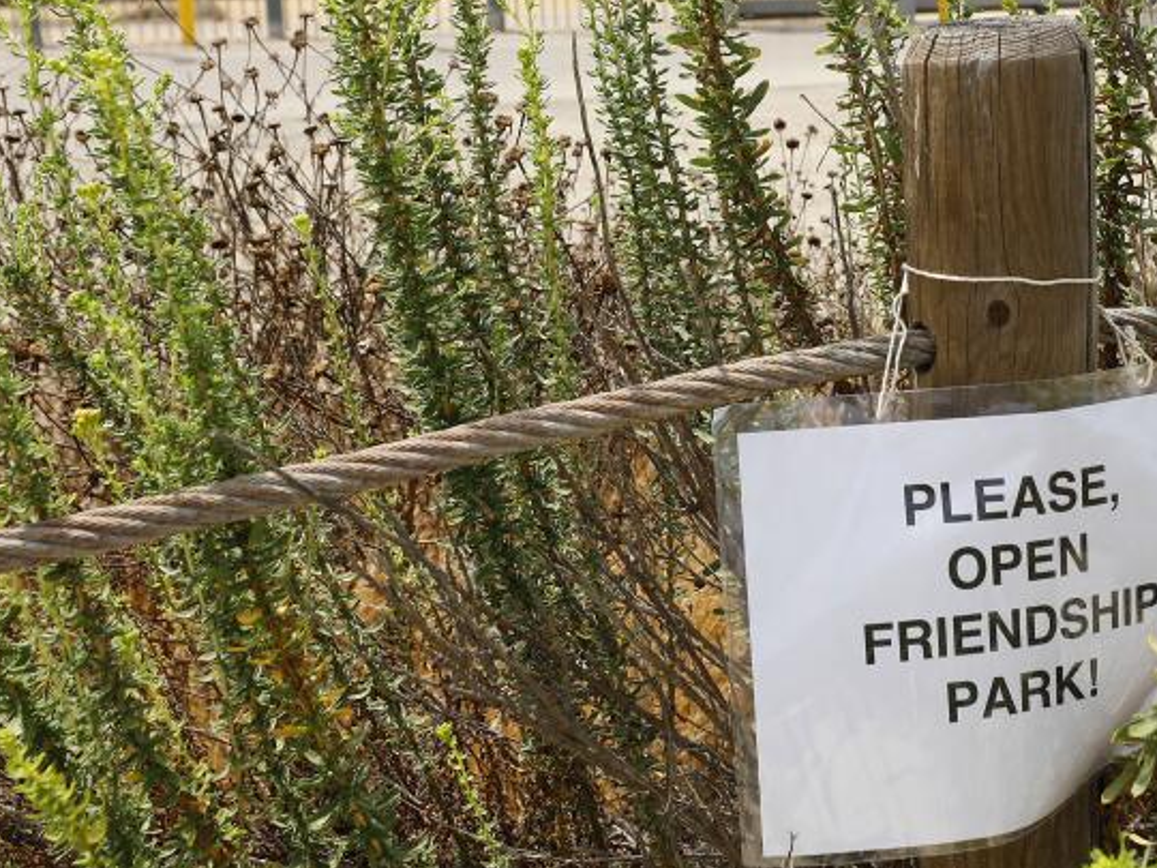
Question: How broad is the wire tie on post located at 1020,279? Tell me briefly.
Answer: Just about 132mm.

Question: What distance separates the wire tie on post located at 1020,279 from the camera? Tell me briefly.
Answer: The wire tie on post located at 1020,279 sits about 960mm away.

